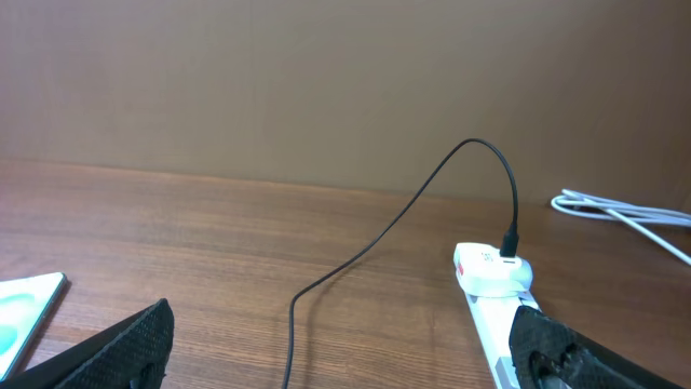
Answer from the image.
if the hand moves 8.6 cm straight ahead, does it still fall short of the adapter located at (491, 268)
yes
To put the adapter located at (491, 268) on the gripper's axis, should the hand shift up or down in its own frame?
down
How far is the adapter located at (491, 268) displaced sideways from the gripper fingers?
right 14.4 cm
